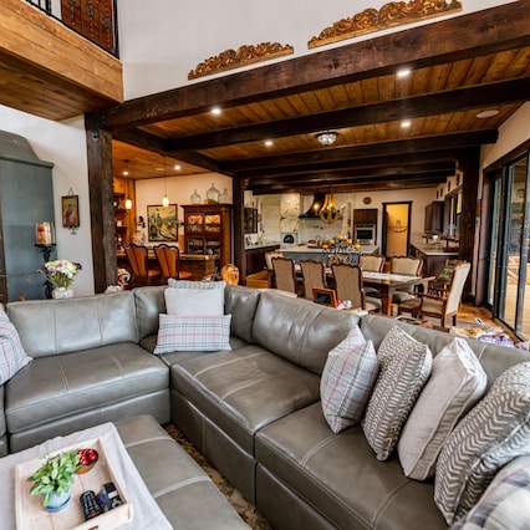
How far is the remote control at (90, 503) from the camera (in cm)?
105.7
